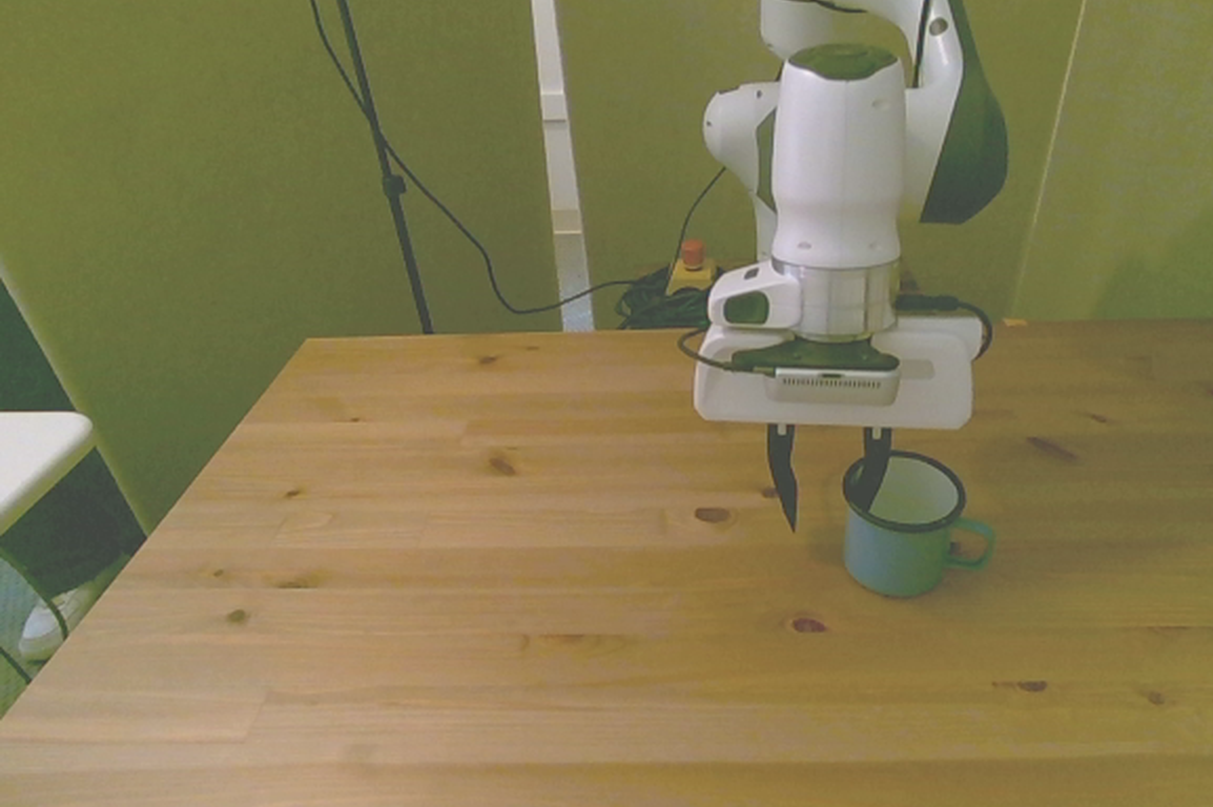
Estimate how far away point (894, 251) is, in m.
0.544
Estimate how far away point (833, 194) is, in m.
0.510
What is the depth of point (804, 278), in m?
0.539
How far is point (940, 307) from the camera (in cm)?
56.6
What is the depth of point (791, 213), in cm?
53.3
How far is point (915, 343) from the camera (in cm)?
56.5
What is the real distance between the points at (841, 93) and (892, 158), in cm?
5.2
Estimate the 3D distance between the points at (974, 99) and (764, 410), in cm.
26.3
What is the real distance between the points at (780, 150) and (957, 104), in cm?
14.9
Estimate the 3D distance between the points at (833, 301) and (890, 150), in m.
0.099
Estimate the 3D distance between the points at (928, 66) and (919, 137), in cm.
8.9
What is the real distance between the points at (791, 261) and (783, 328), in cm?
4.6
